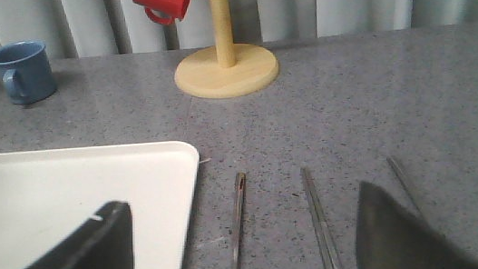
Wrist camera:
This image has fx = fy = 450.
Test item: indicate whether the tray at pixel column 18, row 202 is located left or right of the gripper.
left
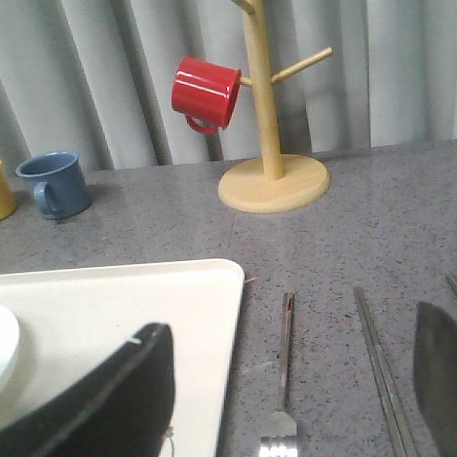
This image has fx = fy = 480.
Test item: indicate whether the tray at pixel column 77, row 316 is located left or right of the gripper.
left
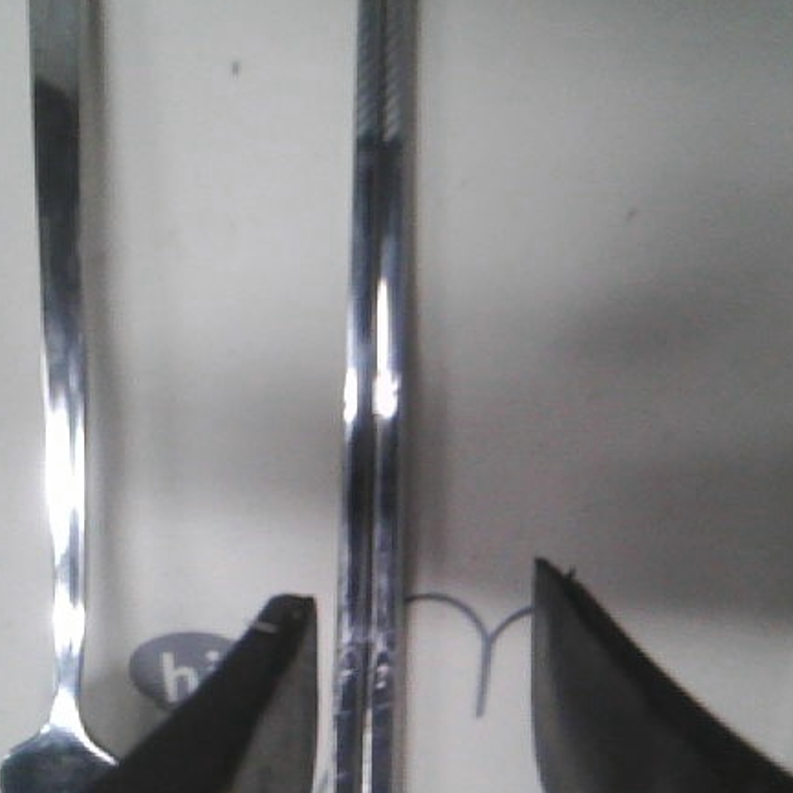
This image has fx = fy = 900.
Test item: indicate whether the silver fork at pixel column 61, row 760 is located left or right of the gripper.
left
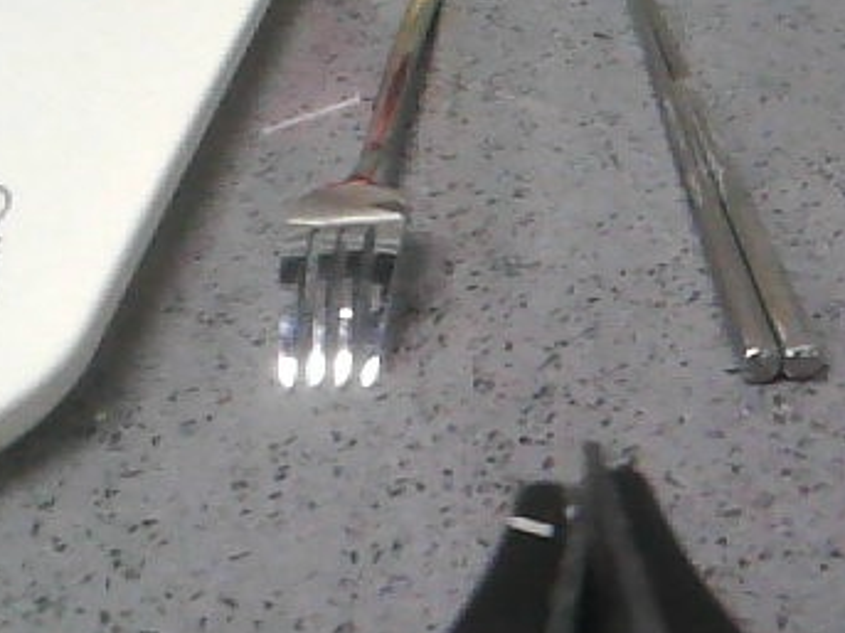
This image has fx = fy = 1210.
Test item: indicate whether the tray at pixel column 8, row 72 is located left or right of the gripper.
left
